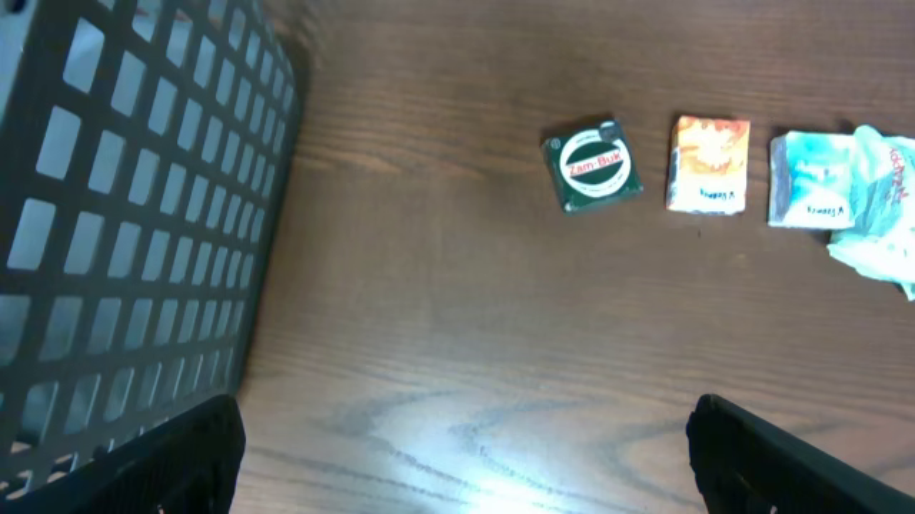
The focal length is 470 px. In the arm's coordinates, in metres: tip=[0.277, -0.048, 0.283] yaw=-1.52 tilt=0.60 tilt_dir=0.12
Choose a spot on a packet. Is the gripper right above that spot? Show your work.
Packet: at (811, 157)
Going straight down, the gripper lands at: (474, 350)
Error right in the image ≈ 0.259 m
Error up in the image ≈ 0.152 m
Image right, in the arm's axes = (cos(yaw), sin(yaw)) = (cos(-1.52), sin(-1.52)) = (0.051, -0.999)
Image up, in the arm's axes = (-sin(yaw), cos(yaw)) = (0.999, 0.051)
Move = error right * image right + error up * image up = 0.259 * (0.051, -0.999) + 0.152 * (0.999, 0.051) = (0.165, -0.251) m
New position = tip + move = (0.277, -0.048) + (0.165, -0.251) = (0.442, -0.299) m
Distance to move = sqrt(0.165^2 + (-0.251)^2) = 0.300 m
Lined up (within 0.02 m)? 0.300 >= 0.02, so no
